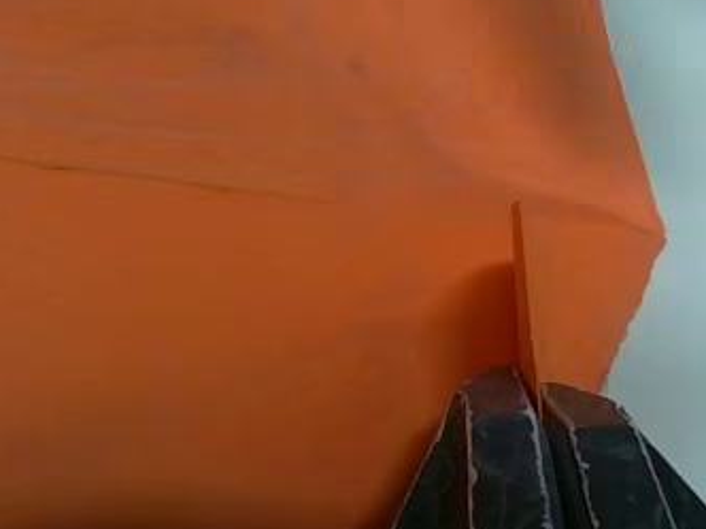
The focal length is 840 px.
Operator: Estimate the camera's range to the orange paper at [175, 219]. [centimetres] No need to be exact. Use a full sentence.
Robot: The depth of the orange paper at [175, 219] is 10 centimeters.
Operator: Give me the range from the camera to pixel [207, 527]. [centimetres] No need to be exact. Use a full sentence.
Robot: Pixel [207, 527] lies at roughly 9 centimeters from the camera.
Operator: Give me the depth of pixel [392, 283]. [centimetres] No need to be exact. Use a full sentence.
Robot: Along the camera's viewing axis, pixel [392, 283] is 11 centimeters out.
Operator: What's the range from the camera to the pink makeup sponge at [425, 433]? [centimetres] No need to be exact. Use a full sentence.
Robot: I can't find the pink makeup sponge in this picture.
